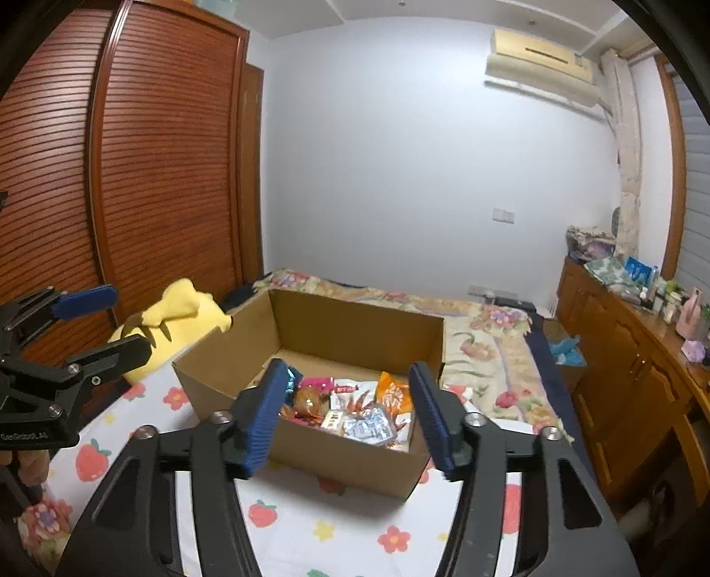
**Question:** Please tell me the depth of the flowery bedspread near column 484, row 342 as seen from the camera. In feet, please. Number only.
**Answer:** 3.4

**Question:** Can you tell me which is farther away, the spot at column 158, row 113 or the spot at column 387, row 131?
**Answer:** spot at column 387, row 131

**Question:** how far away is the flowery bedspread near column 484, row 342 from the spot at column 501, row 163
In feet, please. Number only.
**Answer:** 4.4

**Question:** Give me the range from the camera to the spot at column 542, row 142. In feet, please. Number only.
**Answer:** 4.5

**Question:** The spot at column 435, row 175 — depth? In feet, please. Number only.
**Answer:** 5.7

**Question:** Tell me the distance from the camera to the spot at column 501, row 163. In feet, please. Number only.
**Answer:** 5.1

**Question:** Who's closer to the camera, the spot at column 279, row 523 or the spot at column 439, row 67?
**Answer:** spot at column 279, row 523

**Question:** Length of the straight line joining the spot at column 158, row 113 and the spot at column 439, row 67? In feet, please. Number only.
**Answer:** 6.0

